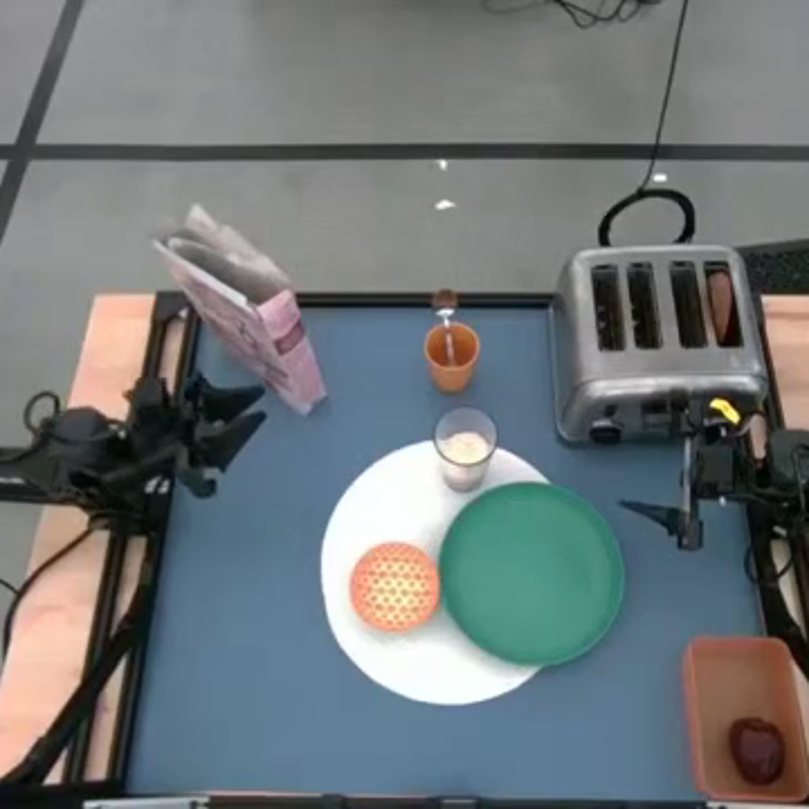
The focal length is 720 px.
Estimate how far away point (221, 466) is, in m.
0.802
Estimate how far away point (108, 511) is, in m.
0.906
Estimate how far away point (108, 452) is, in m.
0.782
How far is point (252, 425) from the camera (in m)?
0.804
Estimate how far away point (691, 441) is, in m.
0.891
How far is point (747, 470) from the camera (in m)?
0.857
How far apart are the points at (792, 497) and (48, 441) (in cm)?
84.2
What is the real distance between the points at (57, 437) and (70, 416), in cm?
2.5
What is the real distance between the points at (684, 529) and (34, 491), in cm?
80.7
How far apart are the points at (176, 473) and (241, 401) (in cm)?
13.4
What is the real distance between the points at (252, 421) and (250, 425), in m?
0.006
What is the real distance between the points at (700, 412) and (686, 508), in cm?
12.0
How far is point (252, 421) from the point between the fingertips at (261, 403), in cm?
3.3
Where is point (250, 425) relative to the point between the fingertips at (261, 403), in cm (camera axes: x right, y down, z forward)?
-0.7, 2.5, -2.4
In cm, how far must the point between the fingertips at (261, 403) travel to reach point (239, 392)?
3.7
